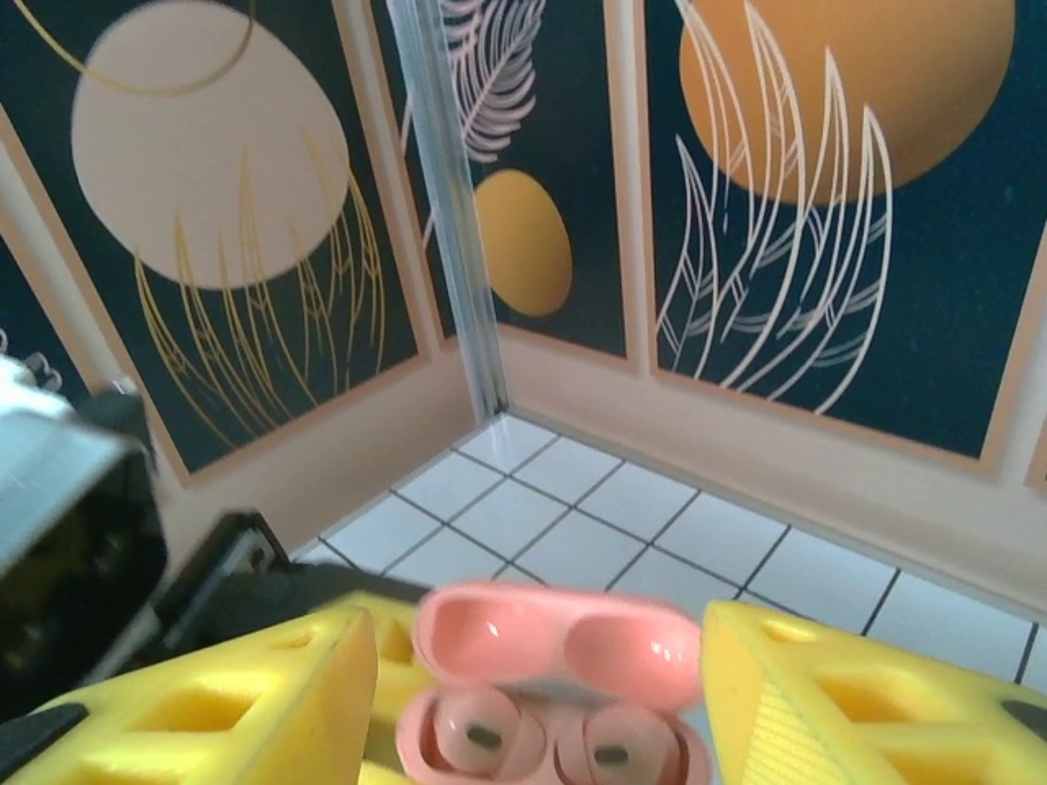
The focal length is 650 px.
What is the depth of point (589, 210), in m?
0.681
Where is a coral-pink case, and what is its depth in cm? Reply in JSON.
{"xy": [543, 645], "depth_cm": 12.8}
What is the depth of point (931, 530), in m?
0.573
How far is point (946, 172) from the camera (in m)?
0.445
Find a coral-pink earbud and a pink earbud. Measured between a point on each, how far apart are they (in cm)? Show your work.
Coral-pink earbud: at (485, 736), depth ≈ 11.8 cm
Pink earbud: at (624, 744), depth ≈ 11.6 cm
Offset across the image ≈ 2.5 cm
Depth offset = 11.8 - 11.6 = 0.2 cm
Straight-line distance = √(offset across the image² + depth offset²) = √(2.5² + 0.2²) = 2.5 cm
